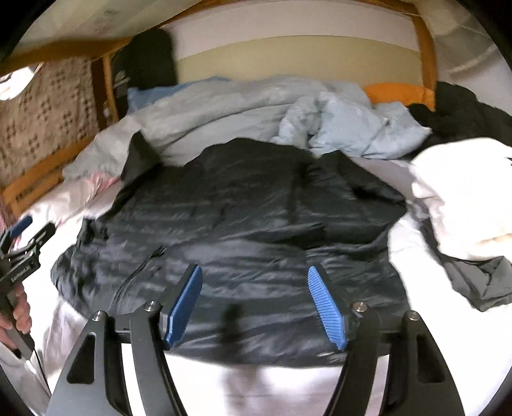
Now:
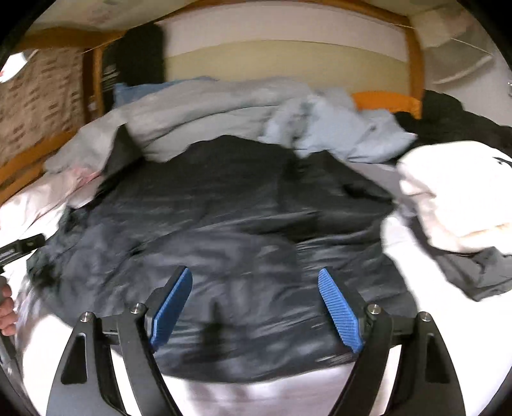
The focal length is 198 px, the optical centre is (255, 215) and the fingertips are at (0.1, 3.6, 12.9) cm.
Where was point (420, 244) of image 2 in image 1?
[430, 249]
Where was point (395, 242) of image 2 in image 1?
[404, 248]
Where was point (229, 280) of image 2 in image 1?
[241, 285]
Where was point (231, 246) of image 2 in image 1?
[243, 253]
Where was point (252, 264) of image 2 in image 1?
[262, 270]
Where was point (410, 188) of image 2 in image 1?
[420, 192]
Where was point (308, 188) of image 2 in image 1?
[319, 193]
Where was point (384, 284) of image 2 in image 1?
[387, 293]
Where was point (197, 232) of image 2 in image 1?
[212, 239]
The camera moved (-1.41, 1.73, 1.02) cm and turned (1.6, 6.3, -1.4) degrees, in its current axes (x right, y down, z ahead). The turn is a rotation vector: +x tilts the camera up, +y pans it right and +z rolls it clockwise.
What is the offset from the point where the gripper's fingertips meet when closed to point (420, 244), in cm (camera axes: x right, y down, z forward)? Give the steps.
Same point in image 1: (430, 249)
Lens distortion: too large to triangulate
Depth by eye: about 22.4 cm
Right of the camera: about 25.4 cm
Down from the camera: about 4.4 cm
From the fingertips = (right, down, depth) - fingertips = (25.4, 4.4, 22.4) - (0.1, 3.6, 12.9) = (25.3, 0.8, 9.5) cm
Would closing now pinch that exact spot? no
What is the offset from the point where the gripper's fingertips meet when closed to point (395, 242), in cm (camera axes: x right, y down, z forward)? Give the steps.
Same point in image 1: (404, 248)
Lens distortion: too large to triangulate
Depth by eye: about 24.5 cm
Right of the camera: about 21.4 cm
Down from the camera: about 4.0 cm
From the fingertips = (right, down, depth) - fingertips = (21.4, 4.0, 24.5) - (0.1, 3.6, 12.9) = (21.3, 0.4, 11.6) cm
Would closing now pinch that exact spot? no
